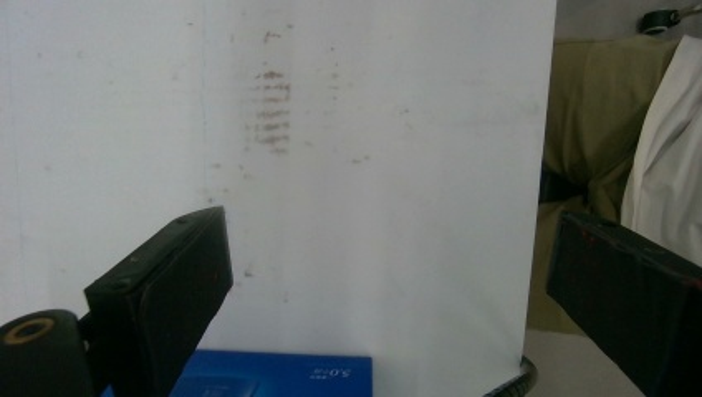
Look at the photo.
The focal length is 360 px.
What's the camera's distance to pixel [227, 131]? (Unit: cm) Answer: The camera is 30.9 centimeters from pixel [227, 131].
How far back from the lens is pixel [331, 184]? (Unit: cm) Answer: Approximately 31.0 centimeters.
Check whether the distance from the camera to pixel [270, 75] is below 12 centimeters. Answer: no
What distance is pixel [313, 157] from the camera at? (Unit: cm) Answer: Approximately 31.0 centimeters.
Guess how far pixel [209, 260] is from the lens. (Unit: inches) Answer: That's 3.4 inches.
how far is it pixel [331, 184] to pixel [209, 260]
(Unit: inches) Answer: It comes to 8.9 inches.
